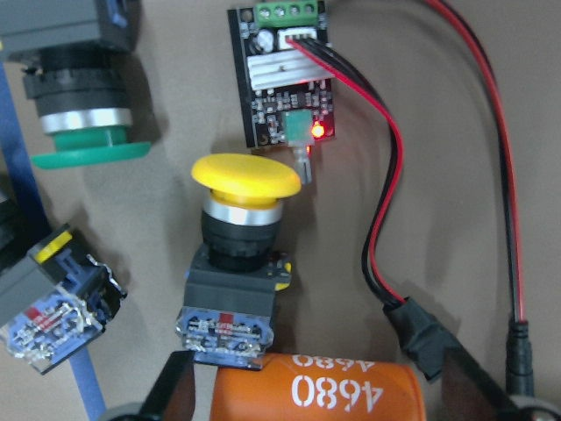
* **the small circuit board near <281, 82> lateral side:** Left
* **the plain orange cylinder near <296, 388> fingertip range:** 13 millimetres
